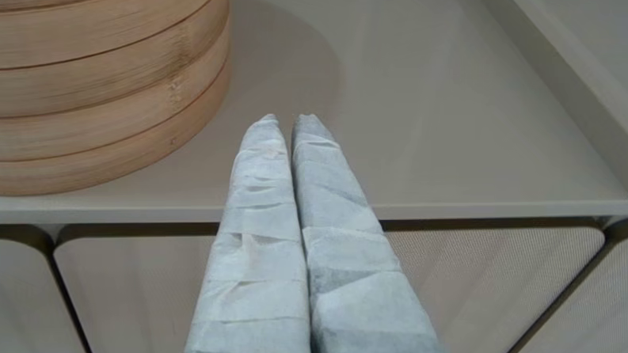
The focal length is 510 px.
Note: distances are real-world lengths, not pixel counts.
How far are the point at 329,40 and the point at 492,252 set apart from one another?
0.738ft

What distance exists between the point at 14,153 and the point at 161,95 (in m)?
0.094

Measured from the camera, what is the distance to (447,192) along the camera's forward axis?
366mm

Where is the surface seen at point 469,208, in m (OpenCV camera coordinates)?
(0.103, 0.021, 0.364)

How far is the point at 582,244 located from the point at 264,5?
342 millimetres

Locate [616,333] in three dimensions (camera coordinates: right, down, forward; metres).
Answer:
(0.276, 0.144, 0.521)

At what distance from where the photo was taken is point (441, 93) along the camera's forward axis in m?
0.433

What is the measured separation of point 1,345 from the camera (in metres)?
0.416

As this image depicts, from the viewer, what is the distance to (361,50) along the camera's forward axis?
465 millimetres

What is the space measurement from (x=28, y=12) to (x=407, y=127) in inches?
10.80

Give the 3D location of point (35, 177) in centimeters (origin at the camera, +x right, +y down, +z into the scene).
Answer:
(-17.3, 0.1, 30.0)

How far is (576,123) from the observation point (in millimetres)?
425

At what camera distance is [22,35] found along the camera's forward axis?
0.774ft

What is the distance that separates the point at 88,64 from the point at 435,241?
260mm

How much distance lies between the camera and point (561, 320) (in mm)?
493

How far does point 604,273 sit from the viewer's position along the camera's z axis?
0.441 m

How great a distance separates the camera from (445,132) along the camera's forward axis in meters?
0.403

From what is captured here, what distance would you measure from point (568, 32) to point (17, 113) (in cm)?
43.8
